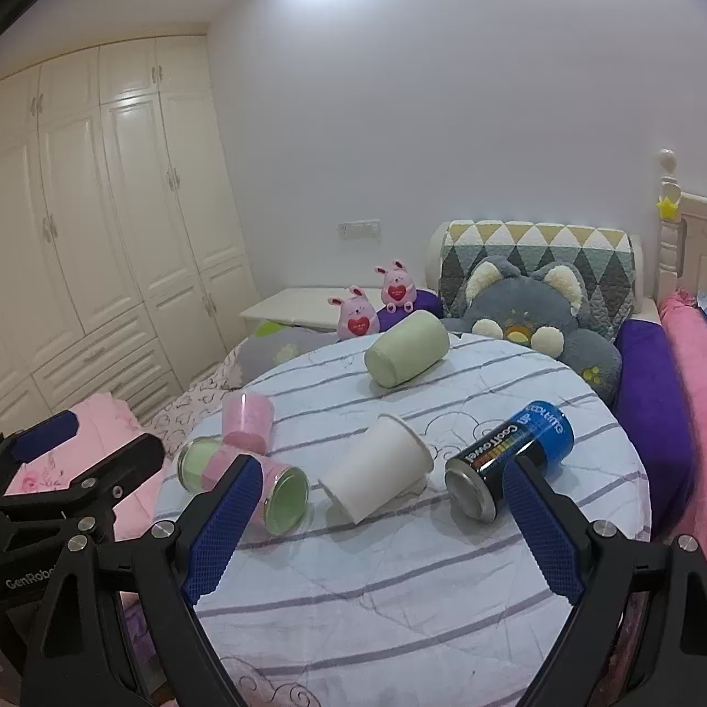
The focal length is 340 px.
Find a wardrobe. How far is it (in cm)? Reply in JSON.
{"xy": [98, 267], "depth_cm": 125.7}
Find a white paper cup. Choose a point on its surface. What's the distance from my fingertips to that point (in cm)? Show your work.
Where the fingertips would meet: at (383, 463), depth ≈ 12.9 cm
White paper cup: at (391, 458), depth ≈ 28.0 cm
Ahead = object depth − fingertip depth = 28.0 − 12.9 = 15.1 cm
Right of the fingertips ≈ 0.8 cm
Down from the fingertips ≈ 3.8 cm
Total distance = √(ahead² + right² + down²) = √(15.1² + 0.8² + 3.8²) = 15.6 cm
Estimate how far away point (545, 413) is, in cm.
27.3
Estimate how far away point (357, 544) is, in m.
0.26
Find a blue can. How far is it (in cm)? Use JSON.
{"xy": [540, 431], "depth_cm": 26.1}
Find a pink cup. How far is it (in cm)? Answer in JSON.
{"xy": [247, 416], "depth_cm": 37.1}
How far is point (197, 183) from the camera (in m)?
1.61
